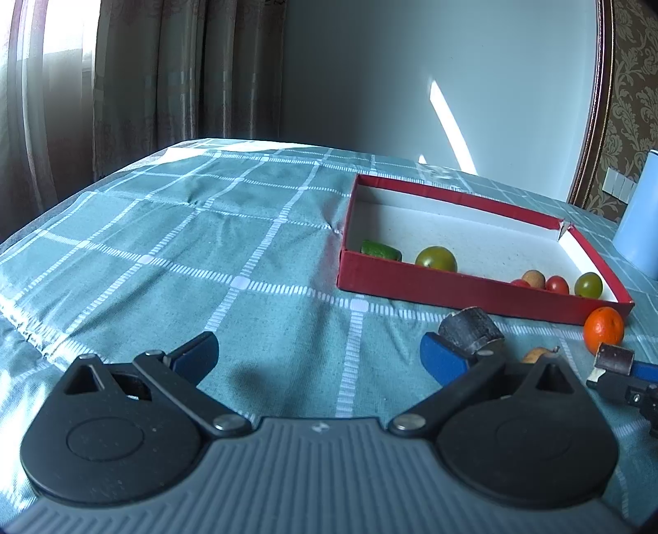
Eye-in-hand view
| range to the spot at (x=292, y=176) (cm) | 42.9 |
| depth of the spot at (x=491, y=140) (cm) | 93.3 |
| the spot at (x=317, y=385) z-depth (cm) | 15.5 |
